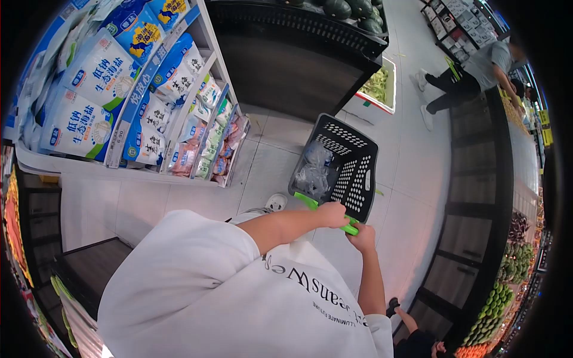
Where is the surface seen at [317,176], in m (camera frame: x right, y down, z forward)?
(0.227, -0.068, 1.005)

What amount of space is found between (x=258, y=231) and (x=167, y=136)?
487mm

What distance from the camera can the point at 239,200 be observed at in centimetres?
133.1

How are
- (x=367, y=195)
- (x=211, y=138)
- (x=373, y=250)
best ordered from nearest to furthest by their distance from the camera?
(x=373, y=250) < (x=367, y=195) < (x=211, y=138)

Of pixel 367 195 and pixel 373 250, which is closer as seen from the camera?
pixel 373 250

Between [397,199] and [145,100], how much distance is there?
1.803 metres

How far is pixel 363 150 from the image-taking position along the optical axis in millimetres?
975

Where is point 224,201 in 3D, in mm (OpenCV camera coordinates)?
(-382, 94, 1306)

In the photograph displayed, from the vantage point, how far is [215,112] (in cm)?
73.4

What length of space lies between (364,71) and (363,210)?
0.637m

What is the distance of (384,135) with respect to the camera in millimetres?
1399

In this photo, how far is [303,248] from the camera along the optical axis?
35.1 cm

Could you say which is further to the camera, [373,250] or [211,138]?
[211,138]

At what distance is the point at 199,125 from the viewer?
66.4 cm

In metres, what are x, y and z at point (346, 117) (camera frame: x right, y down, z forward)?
(0.570, -0.593, 1.362)

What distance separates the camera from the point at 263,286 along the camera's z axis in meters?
0.159

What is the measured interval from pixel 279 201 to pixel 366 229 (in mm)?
812

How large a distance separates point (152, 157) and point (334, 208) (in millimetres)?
538

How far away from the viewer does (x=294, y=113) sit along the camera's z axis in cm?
140.0

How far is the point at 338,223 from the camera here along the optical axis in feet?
1.568

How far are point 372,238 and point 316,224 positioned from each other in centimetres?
21.1

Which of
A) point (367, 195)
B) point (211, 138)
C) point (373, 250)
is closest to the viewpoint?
point (373, 250)
